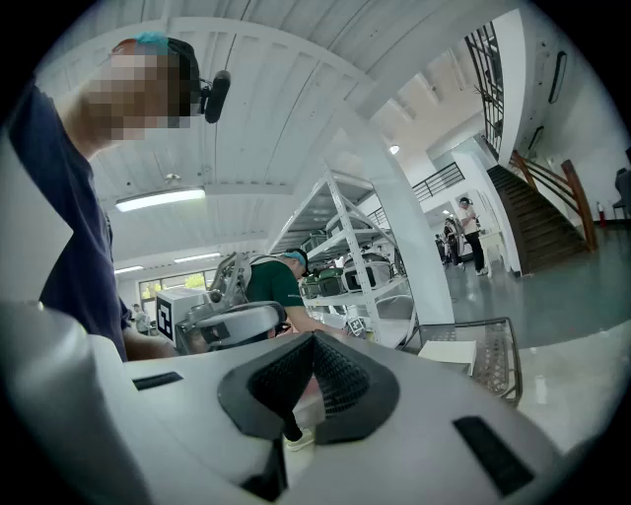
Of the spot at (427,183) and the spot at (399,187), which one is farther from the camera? The spot at (427,183).
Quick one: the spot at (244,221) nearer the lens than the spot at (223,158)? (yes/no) No.
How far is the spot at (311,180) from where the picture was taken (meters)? 1.82m.
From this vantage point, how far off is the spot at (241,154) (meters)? 1.48m.
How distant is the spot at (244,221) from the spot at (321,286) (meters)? 2.49m.
